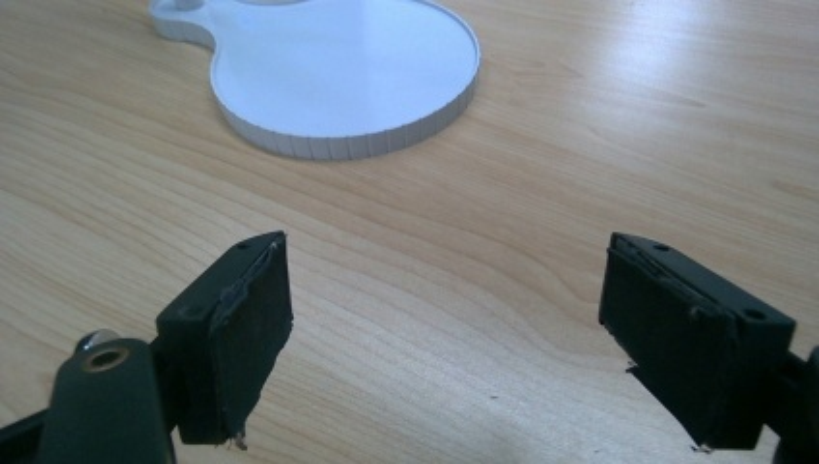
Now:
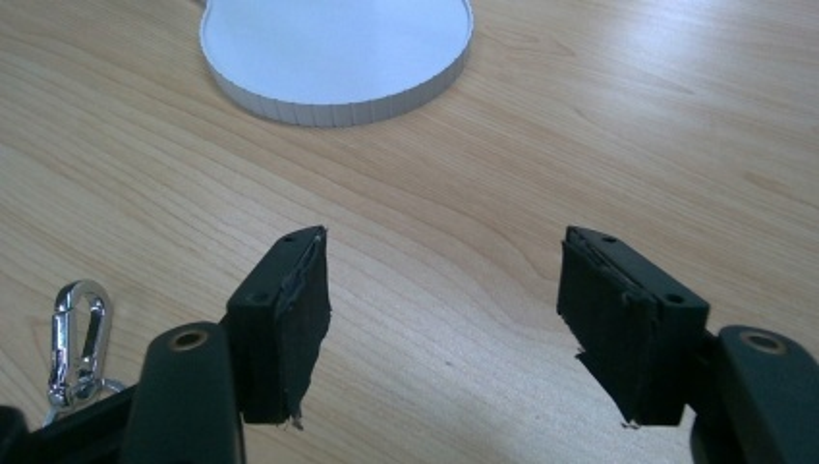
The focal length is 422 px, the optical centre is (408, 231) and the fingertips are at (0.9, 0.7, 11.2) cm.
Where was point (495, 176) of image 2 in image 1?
[518, 199]
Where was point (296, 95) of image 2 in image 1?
[309, 129]
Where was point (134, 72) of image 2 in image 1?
[145, 117]
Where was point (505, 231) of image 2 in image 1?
[535, 253]
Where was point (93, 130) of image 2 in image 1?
[106, 176]
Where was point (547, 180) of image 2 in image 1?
[572, 200]
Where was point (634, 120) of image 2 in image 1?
[651, 136]
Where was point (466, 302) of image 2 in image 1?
[505, 331]
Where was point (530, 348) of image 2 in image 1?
[577, 376]
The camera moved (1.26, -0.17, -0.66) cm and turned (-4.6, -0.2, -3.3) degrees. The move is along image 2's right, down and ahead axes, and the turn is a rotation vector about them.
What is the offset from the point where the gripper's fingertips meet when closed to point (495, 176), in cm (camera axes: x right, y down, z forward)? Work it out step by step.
Same point in image 1: (518, 199)
Lens distortion: small
With the camera's turn undone = (518, 199) rotated by (4.6, 0.2, 3.3) degrees = (523, 171)
Shift in x = 523 − 495 = 28 px
Pixels from centre = 523 − 408 = 115 px
Depth = (focal length × move right − pixels from centre × move ahead) ÷ shift = (422 × 1.26 − 115 × (-0.66)) ÷ 28 = (531.72 − (-75.9)) ÷ 28 = 607.62 ÷ 28 = 21.7 cm
Right of the camera = (x − centre x) × depth ÷ focal length = (495 − 408) × 21.7 ÷ 422 = 4.5 cm
Down from the camera = (y − centre y) × depth ÷ focal length = (176 − 231) × 21.7 ÷ 422 = -2.8 cm
From the fingertips = (right, down, depth) − fingertips = (4.5, -2.8, 21.7) − (0.9, 0.7, 11.2) = (3.6, -3.5, 10.5) cm
Would the fingertips close on that exact spot? no
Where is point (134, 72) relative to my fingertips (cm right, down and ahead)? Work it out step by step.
Same point in image 1: (145, 117)
Lens distortion: small
With the camera's turn undone = (145, 117) rotated by (4.6, 0.2, 3.3) degrees = (148, 65)
Shift in x = 148 − 134 = 14 px
Pixels from centre = 148 − 408 = -260 px
Depth = (focal length × move right − pixels from centre × move ahead) ÷ shift = (422 × 1.26 − (-260) × (-0.66)) ÷ 14 = (531.72 − 171.6) ÷ 14 = 360.12 ÷ 14 = 25.7 cm
Right of the camera ≈ -16.9 cm
Down from the camera ≈ -9.8 cm
From the fingertips = (right, down, depth) − fingertips = (-16.9, -9.8, 25.7) − (0.9, 0.7, 11.2) = (-17.8, -10.5, 14.5) cm
Would the fingertips close on that exact spot? no
